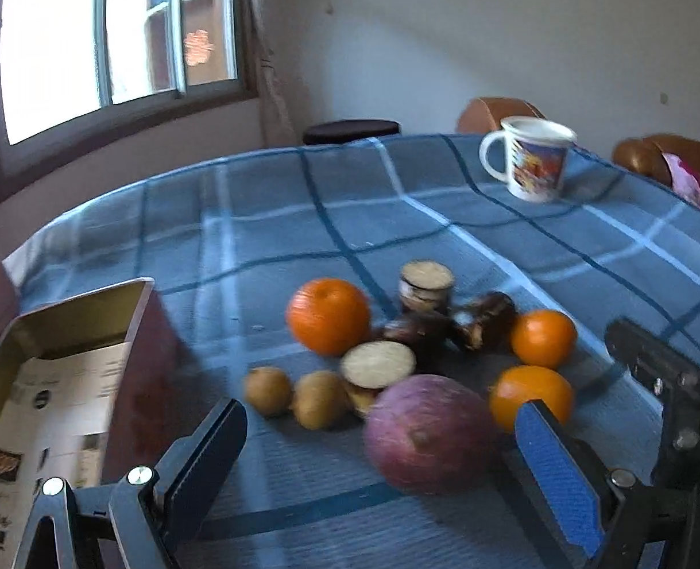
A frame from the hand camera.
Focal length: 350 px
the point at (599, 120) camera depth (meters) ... 1.88
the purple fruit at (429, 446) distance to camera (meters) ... 0.10
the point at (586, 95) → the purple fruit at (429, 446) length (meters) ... 2.75
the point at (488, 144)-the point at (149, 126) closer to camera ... point at (488, 144)
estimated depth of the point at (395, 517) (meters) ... 0.12
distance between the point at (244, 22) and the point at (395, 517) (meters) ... 2.60
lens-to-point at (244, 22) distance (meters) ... 1.79
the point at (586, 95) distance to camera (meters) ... 1.82
